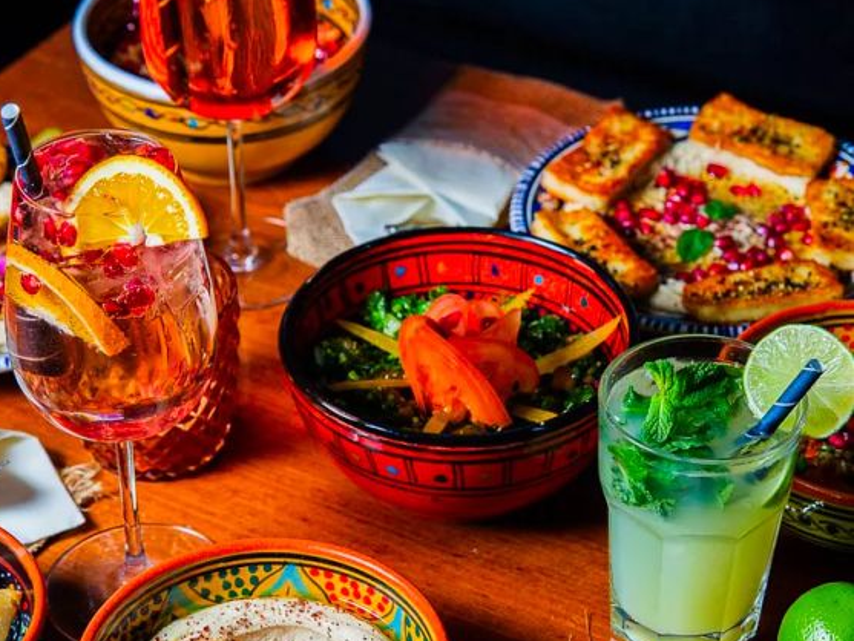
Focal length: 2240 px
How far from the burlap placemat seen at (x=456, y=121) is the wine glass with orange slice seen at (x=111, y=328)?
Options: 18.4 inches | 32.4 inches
18.4 inches
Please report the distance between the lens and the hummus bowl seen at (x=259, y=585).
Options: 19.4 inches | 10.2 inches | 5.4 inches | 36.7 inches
36.7 inches
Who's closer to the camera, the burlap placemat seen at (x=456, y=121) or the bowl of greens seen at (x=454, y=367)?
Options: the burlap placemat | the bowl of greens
the bowl of greens
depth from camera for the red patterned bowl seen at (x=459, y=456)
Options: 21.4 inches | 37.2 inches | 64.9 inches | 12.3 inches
37.2 inches
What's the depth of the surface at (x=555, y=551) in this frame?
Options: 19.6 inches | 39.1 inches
39.1 inches
